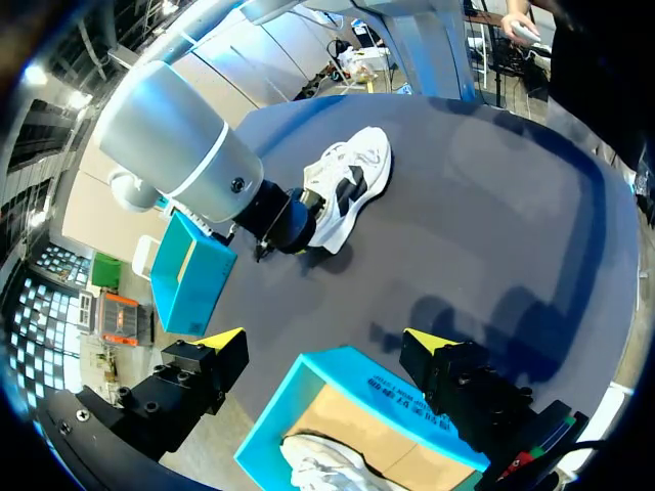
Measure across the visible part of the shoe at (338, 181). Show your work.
True size: about 12.7 cm
Edges: (313, 163), (366, 202)
Size in the image = sqrt((366 - 313)^2 + (202 - 163)^2) = 66 px
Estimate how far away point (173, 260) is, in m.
0.750
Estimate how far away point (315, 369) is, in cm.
22.8
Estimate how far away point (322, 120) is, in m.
0.607
